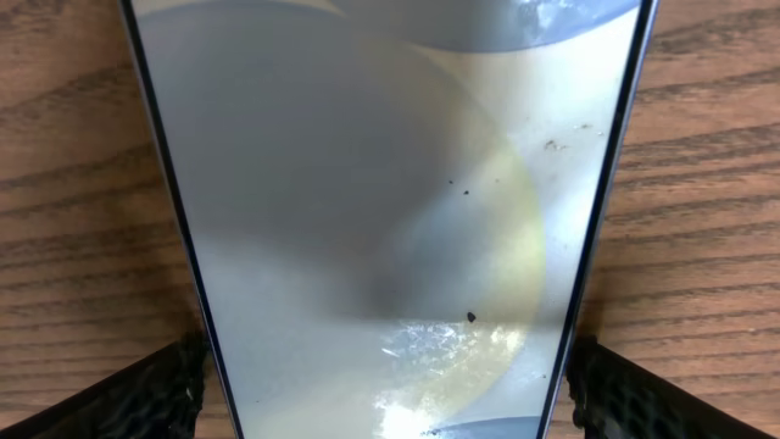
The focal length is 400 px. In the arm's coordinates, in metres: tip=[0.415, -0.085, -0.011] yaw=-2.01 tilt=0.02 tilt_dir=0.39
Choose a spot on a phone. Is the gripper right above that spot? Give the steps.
Phone: pixel (388, 132)
Where the gripper would land: (387, 360)
Gap right in the image ≈ 0.000 m
Gap up in the image ≈ 0.056 m
Image right, in the arm's axes = (cos(yaw), sin(yaw)) = (cos(-2.01), sin(-2.01)) = (-0.425, -0.905)
Image up, in the arm's axes = (-sin(yaw), cos(yaw)) = (0.905, -0.425)
Move = gap right × image right + gap up × image up = 0.000 × (-0.425, -0.905) + 0.056 × (0.905, -0.425) = (0.051, -0.024) m
New position = tip + move = (0.415, -0.085) + (0.051, -0.024) = (0.466, -0.109) m
Length of the move = √(0.051² + (-0.024)²) = 0.056 m
Lined up (within 0.02 m)? 0.056 ≥ 0.02, so no
